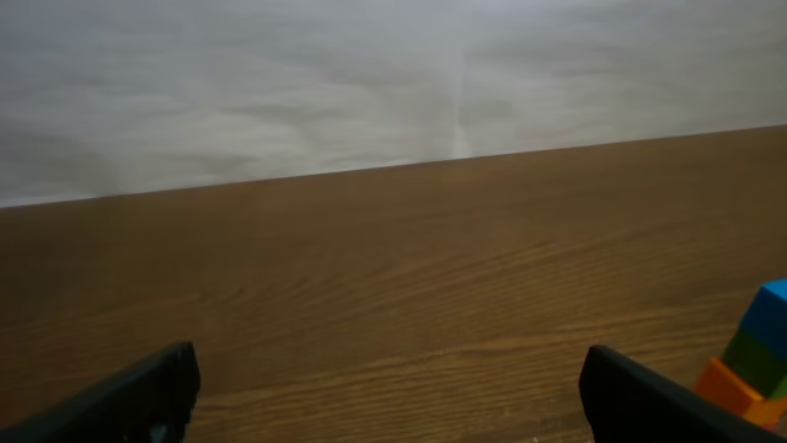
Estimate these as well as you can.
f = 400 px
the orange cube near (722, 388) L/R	right
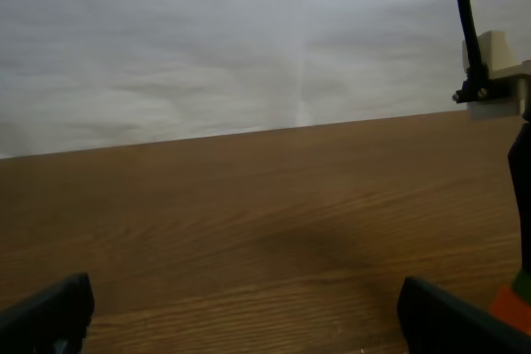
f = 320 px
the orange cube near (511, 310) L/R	right
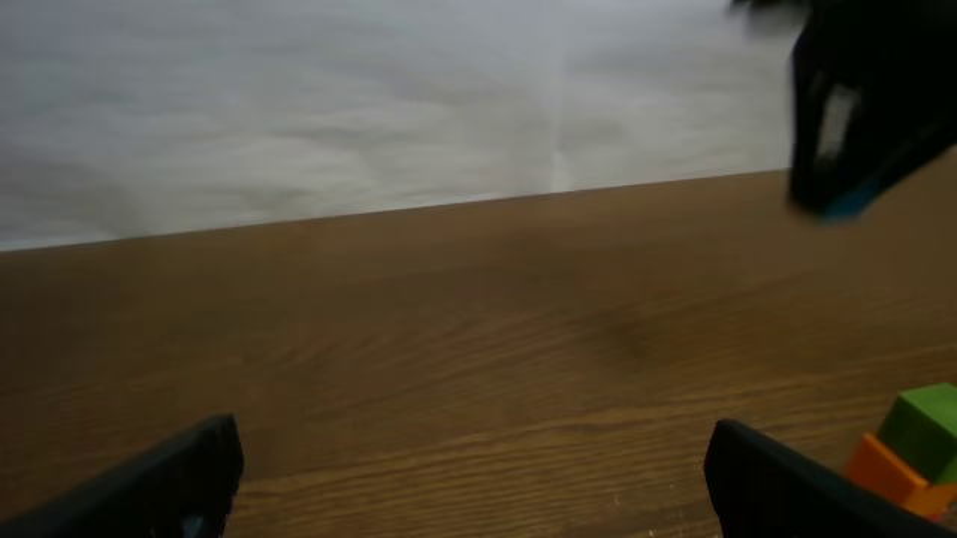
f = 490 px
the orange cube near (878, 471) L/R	right
